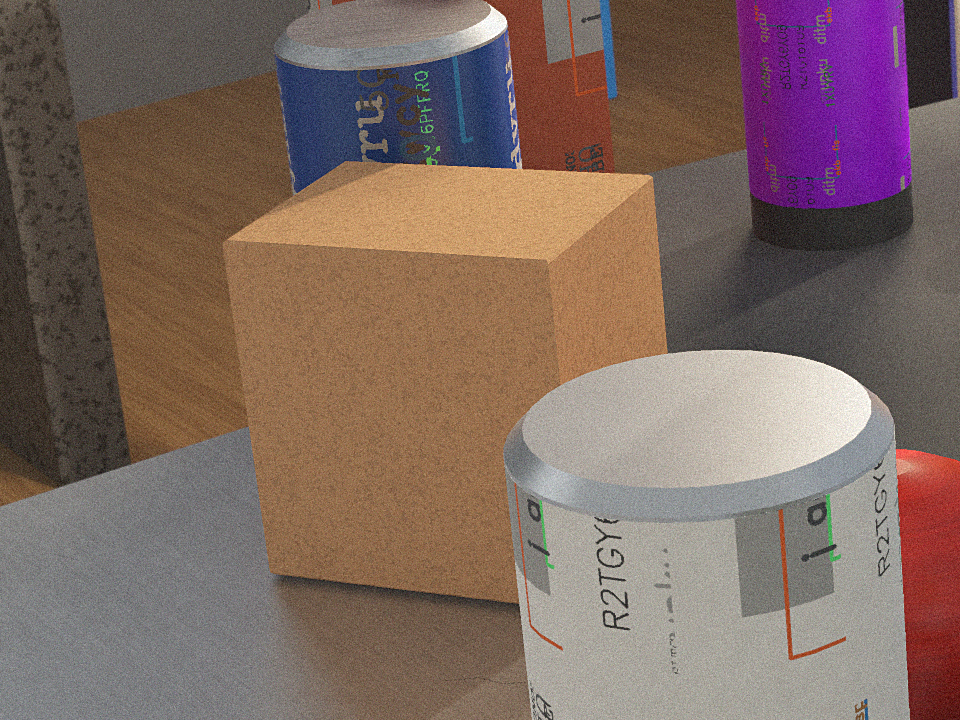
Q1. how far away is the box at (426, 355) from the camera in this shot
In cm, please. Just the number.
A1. 68.4

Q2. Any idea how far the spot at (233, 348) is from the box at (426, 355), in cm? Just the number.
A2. 264.3

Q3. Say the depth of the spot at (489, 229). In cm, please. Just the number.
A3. 68.5

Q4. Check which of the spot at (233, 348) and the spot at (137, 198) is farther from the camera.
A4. spot at (137, 198)

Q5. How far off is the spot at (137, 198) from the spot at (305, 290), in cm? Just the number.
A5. 325.8

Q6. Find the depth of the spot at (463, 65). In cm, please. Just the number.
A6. 75.5

